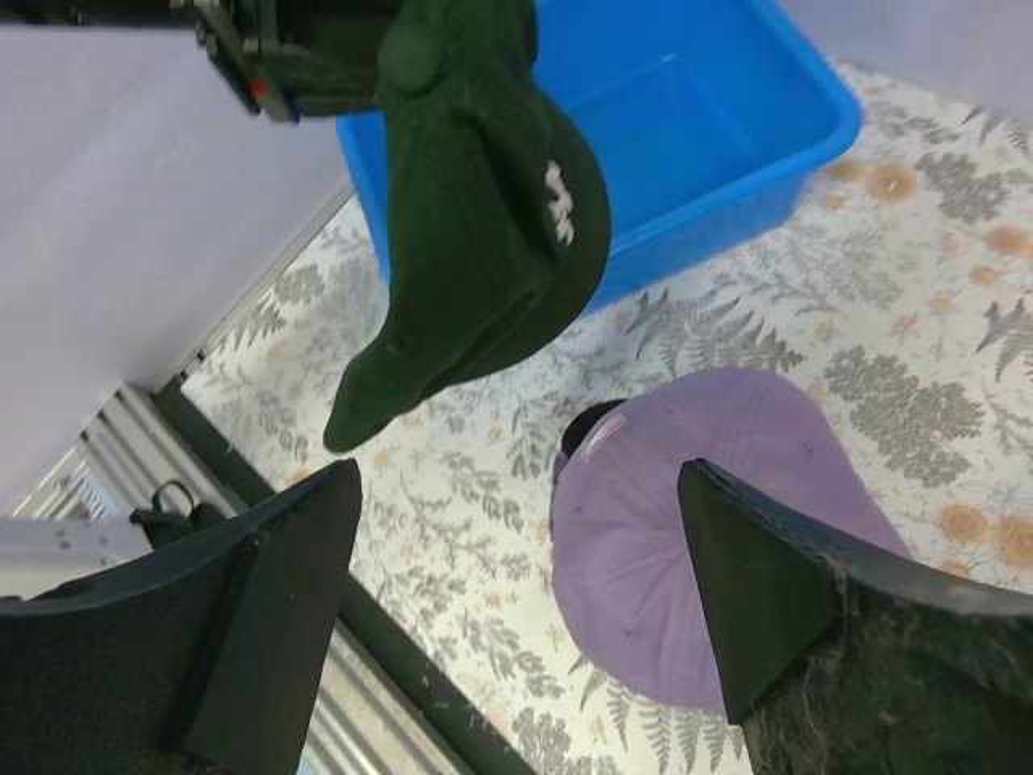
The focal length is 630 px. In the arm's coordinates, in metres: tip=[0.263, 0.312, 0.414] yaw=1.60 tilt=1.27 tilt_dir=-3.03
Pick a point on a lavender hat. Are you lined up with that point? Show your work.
Lavender hat: at (622, 572)
Where the gripper would land if it went straight down: (616, 565)
Error right in the picture ≈ 0.003 m
Error up in the picture ≈ -0.003 m
Picture right, in the arm's axes = (cos(yaw), sin(yaw)) = (cos(1.60), sin(1.60)) = (-0.029, 1.000)
Picture up, in the arm's axes = (-sin(yaw), cos(yaw)) = (-1.000, -0.029)
Move = error right * picture right + error up * picture up = 0.003 * (-0.029, 1.000) + (-0.003) * (-1.000, -0.029) = (0.003, 0.003) m
Goal = tip + move = (0.263, 0.312) + (0.003, 0.003) = (0.266, 0.315) m
Length of the move = sqrt(0.003^2 + 0.003^2) = 0.004 m
Lined up (within 0.02 m)? 0.004 < 0.02, so yes
